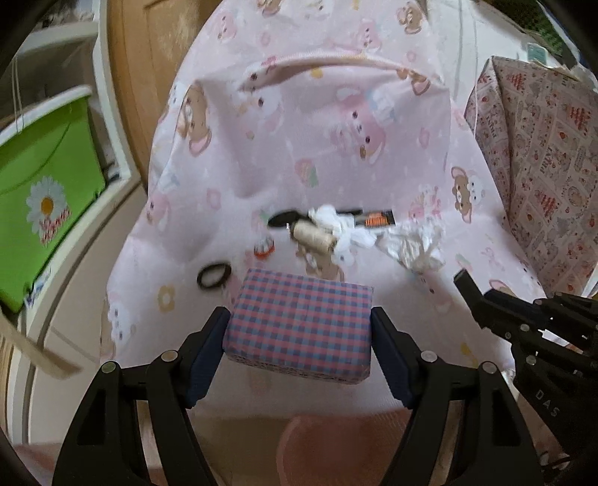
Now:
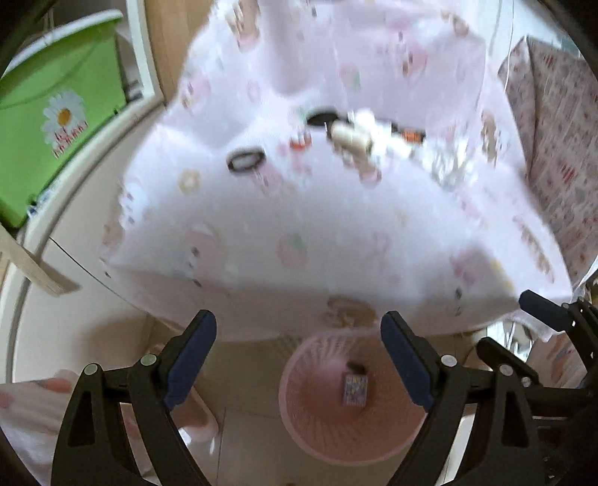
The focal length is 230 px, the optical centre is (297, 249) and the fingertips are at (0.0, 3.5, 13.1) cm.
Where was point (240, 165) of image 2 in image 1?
[208, 282]
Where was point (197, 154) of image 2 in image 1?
[169, 269]
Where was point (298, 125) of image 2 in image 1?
[261, 229]
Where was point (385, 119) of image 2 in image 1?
[347, 211]
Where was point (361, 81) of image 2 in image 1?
[319, 174]
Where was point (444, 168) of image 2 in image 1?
[410, 255]
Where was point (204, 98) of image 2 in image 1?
[165, 215]
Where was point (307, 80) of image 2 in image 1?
[264, 181]
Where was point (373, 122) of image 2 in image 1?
[335, 217]
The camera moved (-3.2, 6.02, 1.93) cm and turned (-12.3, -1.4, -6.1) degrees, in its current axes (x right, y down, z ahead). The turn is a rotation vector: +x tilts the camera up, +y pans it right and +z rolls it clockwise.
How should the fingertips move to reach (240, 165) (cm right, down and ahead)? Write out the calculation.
Match in image 1: (208, 282)
Lens distortion: too large to triangulate
Estimated depth ≈ 22.0 cm
Right of the camera ≈ -5.9 cm
Down from the camera ≈ -8.6 cm
From the fingertips = (right, down, depth) - fingertips = (-5.9, -8.6, 22.0) - (0.0, 3.5, 13.1) = (-5.9, -12.1, 8.9) cm
Between the fingers? no
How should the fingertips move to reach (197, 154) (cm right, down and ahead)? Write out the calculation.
Match in image 1: (169, 269)
Lens distortion: too large to triangulate
Estimated depth ≈ 22.4 cm
Right of the camera ≈ -11.3 cm
Down from the camera ≈ -10.6 cm
From the fingertips = (right, down, depth) - fingertips = (-11.3, -10.6, 22.4) - (0.0, 3.5, 13.1) = (-11.3, -14.1, 9.3) cm
Between the fingers? no
